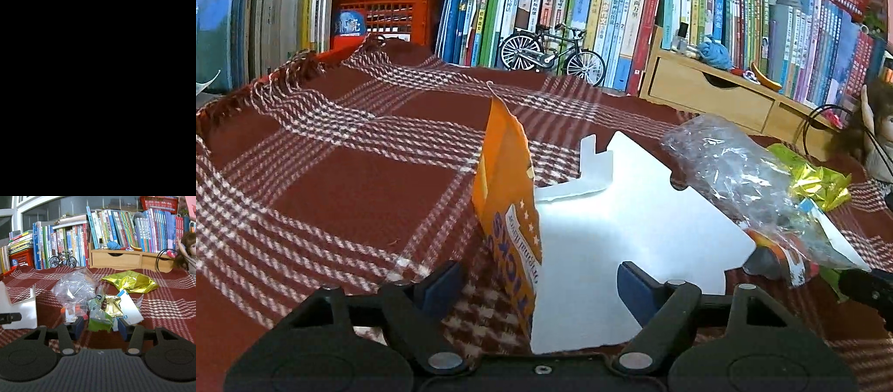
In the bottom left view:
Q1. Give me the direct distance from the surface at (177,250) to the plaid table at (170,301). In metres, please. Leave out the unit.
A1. 0.333

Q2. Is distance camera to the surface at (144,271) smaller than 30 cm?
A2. no

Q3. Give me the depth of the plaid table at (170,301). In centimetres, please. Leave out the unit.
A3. 26.0

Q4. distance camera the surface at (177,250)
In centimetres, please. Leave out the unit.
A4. 41.1

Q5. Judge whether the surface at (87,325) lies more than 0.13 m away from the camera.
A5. yes

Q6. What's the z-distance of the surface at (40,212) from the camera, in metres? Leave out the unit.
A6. 0.693

